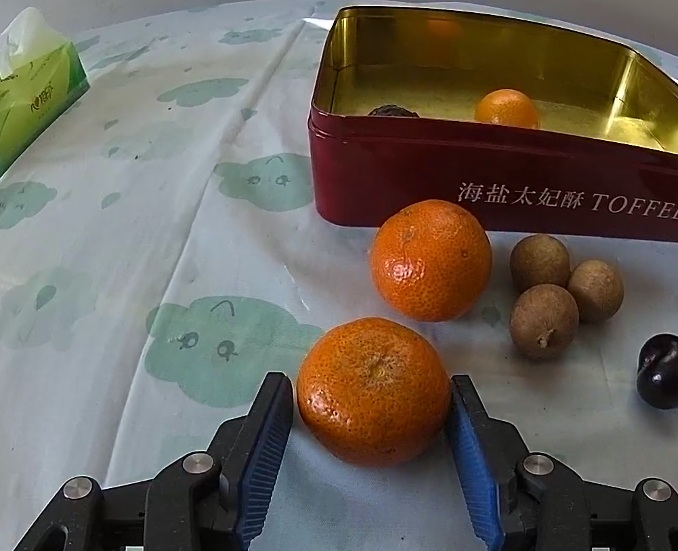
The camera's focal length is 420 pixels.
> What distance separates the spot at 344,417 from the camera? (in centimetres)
9.8 cm.
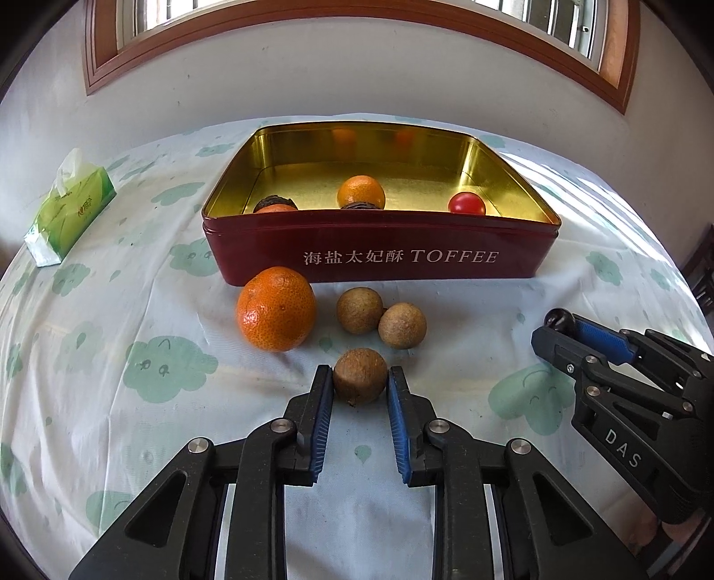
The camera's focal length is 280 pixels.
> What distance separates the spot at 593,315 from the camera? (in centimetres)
16.3 cm.
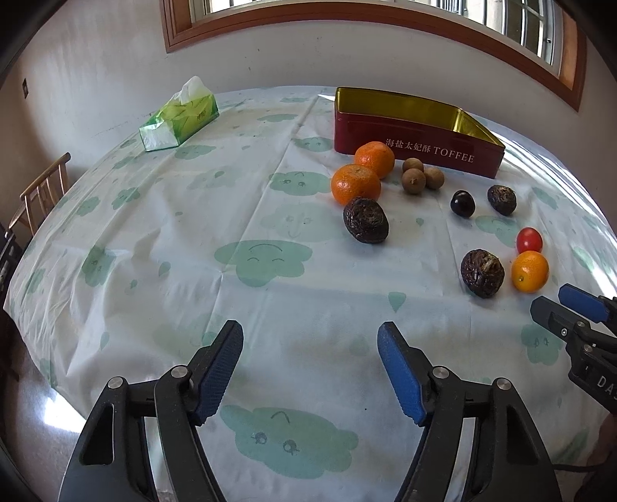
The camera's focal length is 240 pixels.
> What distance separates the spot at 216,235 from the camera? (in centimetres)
18.3 cm.
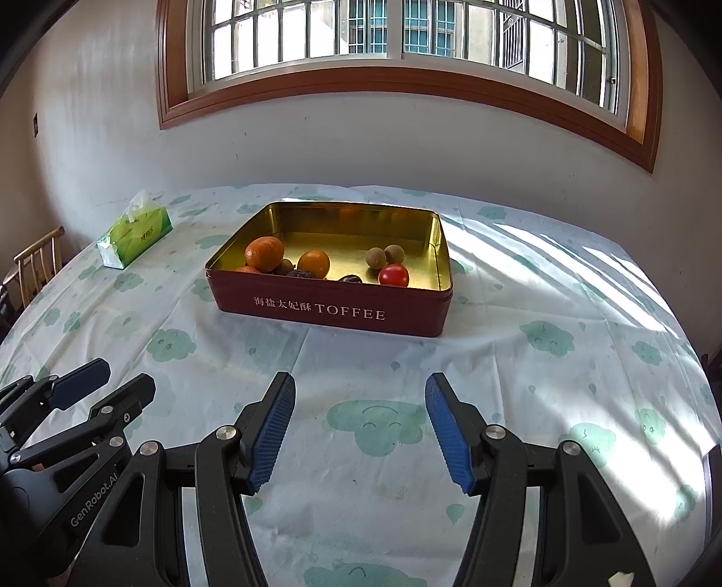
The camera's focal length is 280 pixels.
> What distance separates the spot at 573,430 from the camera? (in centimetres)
16.1 cm.
